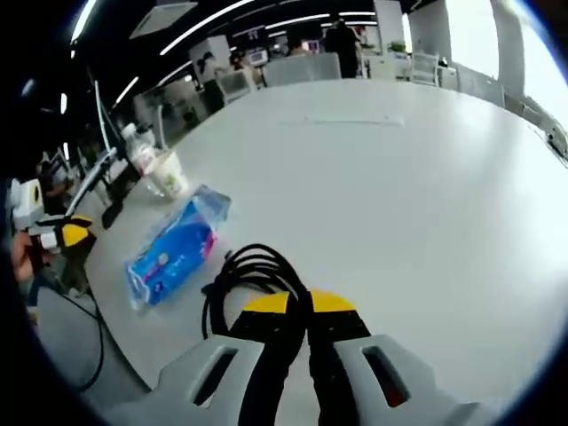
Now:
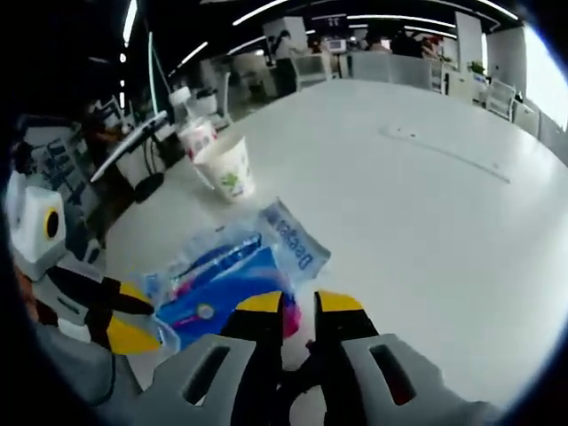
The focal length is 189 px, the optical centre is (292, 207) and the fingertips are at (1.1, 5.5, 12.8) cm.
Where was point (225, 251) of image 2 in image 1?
[172, 223]
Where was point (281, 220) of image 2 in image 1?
[203, 193]
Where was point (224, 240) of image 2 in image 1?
[170, 219]
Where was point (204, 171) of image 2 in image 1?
[153, 178]
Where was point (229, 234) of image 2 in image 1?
[173, 215]
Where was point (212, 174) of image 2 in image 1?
[158, 179]
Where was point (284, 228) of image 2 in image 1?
[204, 196]
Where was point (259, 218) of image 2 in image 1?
[191, 199]
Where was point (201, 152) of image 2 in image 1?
[149, 167]
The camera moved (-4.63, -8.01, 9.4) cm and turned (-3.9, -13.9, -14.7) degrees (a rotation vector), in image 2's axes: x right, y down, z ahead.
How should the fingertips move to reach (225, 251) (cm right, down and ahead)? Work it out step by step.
In image 1: (172, 223)
Lens distortion: too large to triangulate
Estimated depth ~ 18.9 cm
Right of the camera ~ -7.1 cm
Down from the camera ~ 4.7 cm
From the fingertips = (right, down, depth) - fingertips = (-7.1, 4.7, 18.9) - (1.1, 5.5, 12.8) = (-8.2, -0.8, 6.1) cm
Between the fingers? no
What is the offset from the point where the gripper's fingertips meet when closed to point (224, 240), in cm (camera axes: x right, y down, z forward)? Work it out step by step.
In image 1: (170, 219)
Lens distortion: too large to triangulate
Estimated depth ~ 20.7 cm
Right of the camera ~ -7.9 cm
Down from the camera ~ 3.7 cm
From the fingertips = (right, down, depth) - fingertips = (-7.9, 3.7, 20.7) - (1.1, 5.5, 12.8) = (-9.0, -1.8, 7.9) cm
Between the fingers? no
